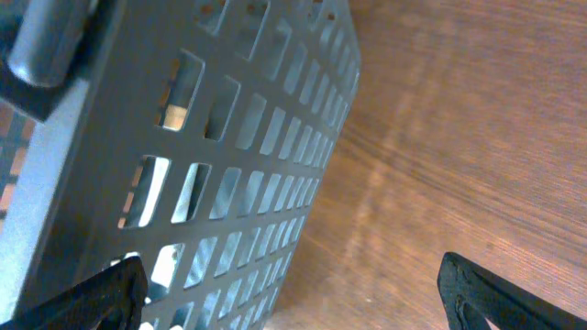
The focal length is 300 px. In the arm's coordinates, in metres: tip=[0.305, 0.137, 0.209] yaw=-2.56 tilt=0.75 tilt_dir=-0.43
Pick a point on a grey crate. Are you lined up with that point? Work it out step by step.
Grey crate: pixel (184, 141)
Going straight down, the gripper lands at: (393, 234)
Error right in the picture ≈ -0.047 m
Error up in the picture ≈ 0.047 m
Picture right, in the arm's axes = (cos(yaw), sin(yaw)) = (cos(-2.56), sin(-2.56)) = (-0.836, -0.549)
Picture up, in the arm's axes = (-sin(yaw), cos(yaw)) = (0.549, -0.836)
Move = error right × picture right + error up × picture up = -0.047 × (-0.836, -0.549) + 0.047 × (0.549, -0.836) = (0.065, -0.013) m
Goal = tip + move = (0.305, 0.137) + (0.065, -0.013) = (0.370, 0.124) m
Distance to move = √(0.065² + (-0.013)²) = 0.066 m
Lined up (within 0.02 m)? 0.066 ≥ 0.02, so no
